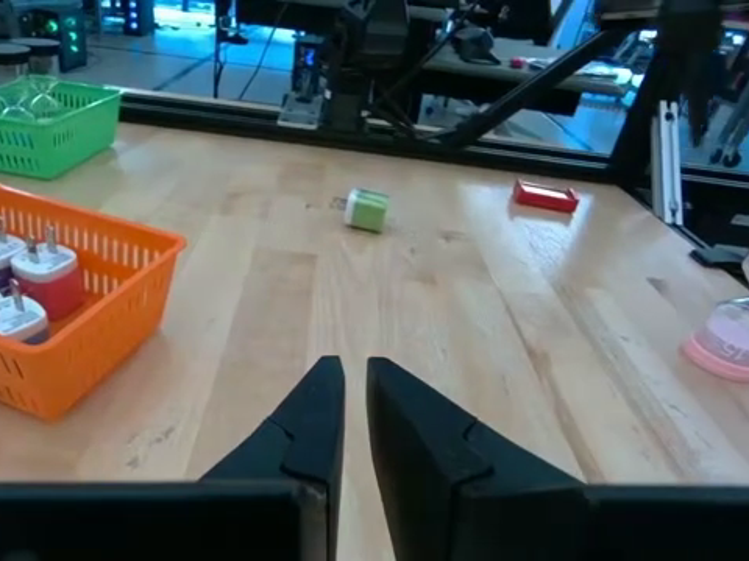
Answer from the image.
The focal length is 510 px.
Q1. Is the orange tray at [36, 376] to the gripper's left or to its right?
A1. left

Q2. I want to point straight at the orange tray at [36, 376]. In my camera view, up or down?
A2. down

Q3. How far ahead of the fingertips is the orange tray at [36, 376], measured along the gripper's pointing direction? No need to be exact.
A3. 86 millimeters

